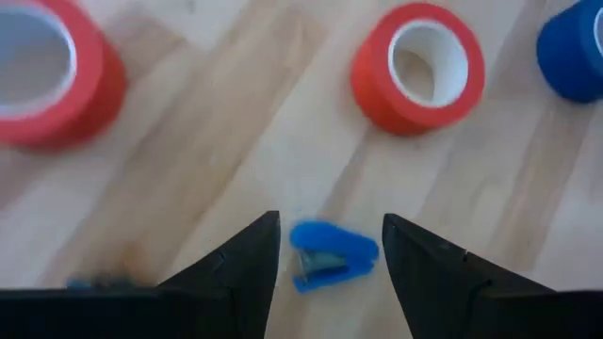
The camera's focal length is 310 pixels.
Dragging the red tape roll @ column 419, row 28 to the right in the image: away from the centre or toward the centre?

away from the centre

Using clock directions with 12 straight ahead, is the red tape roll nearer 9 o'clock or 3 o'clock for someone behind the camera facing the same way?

3 o'clock

